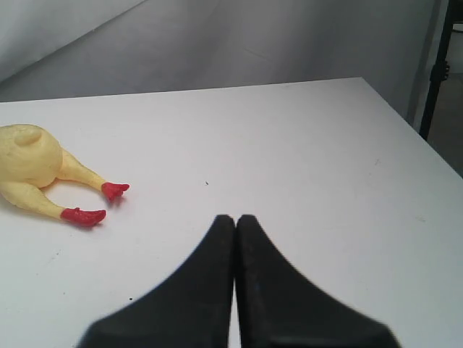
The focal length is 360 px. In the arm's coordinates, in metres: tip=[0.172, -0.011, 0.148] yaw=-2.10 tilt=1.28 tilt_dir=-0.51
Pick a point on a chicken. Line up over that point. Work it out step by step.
Chicken: at (34, 159)
Spot straight below the gripper: below the picture
Error right in the picture ≈ -0.226 m
Error up in the picture ≈ 0.248 m
Picture right, in the arm's axes = (cos(yaw), sin(yaw)) = (cos(-2.10), sin(-2.10)) = (-0.505, -0.863)
Picture up, in the arm's axes = (-sin(yaw), cos(yaw)) = (0.863, -0.505)
Move = error right × picture right + error up × picture up = -0.226 × (-0.505, -0.863) + 0.248 × (0.863, -0.505) = (0.328, 0.070) m
Target = tip + move = (0.172, -0.011) + (0.328, 0.070) = (0.500, 0.059) m
Distance to move = √(0.328² + 0.070²) = 0.335 m
Lined up before moving (within 0.02 m)? 0.335 ≥ 0.02, so no
